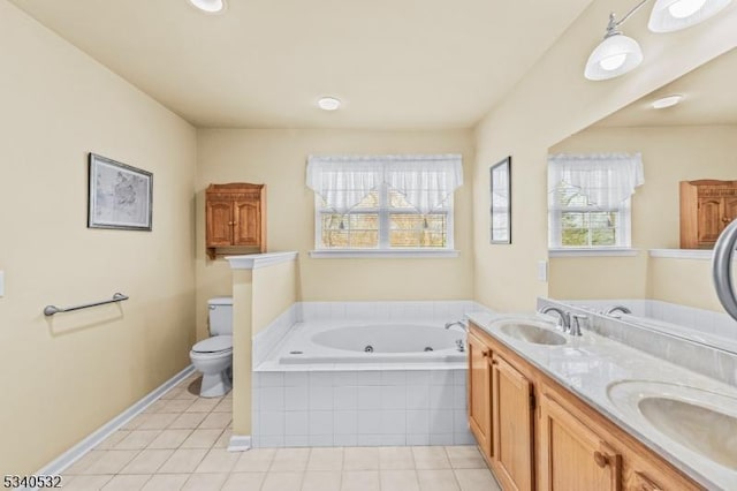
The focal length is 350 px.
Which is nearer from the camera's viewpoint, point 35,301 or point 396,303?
point 35,301

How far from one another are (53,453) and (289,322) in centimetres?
168

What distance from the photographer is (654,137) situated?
4.71 ft

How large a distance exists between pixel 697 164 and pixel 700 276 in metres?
0.41

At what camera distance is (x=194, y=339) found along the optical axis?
3.46 meters

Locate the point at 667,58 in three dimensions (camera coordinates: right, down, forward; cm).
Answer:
(116, -73, 135)

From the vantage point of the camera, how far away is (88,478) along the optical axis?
1.91m

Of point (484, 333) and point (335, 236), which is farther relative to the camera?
point (335, 236)

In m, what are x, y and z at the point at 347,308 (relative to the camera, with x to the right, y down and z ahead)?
(-0.22, 0.63, 3.51)

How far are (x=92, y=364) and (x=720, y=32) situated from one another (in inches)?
137

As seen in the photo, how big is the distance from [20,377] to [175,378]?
4.85ft

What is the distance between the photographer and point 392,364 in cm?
228

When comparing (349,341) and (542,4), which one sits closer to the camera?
(542,4)

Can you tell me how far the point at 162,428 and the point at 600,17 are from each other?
3.57m

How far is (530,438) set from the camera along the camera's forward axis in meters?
1.38

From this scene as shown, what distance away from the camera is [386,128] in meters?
3.47

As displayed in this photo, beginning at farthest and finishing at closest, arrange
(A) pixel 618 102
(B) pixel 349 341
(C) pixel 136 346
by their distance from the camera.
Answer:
(B) pixel 349 341 → (C) pixel 136 346 → (A) pixel 618 102

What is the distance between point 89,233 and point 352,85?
2.05 m

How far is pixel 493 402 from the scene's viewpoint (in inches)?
69.2

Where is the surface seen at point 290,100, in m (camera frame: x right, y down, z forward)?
(-0.64, -1.19, 2.86)

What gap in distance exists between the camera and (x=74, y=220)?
6.95 ft

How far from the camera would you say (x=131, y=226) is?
2.63m

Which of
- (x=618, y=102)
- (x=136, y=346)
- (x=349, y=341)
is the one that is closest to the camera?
(x=618, y=102)
